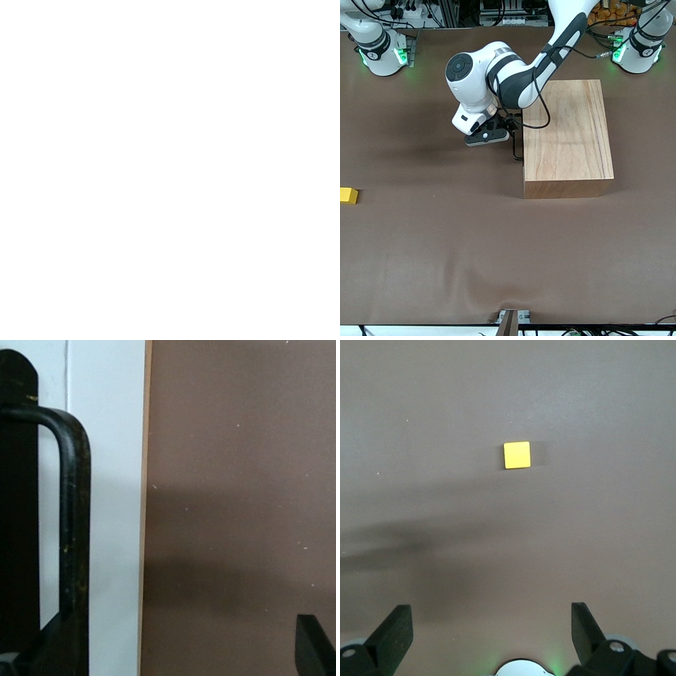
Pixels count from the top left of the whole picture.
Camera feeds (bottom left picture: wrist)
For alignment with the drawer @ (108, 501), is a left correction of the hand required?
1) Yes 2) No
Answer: 1
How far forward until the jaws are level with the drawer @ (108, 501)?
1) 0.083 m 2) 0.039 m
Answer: 1
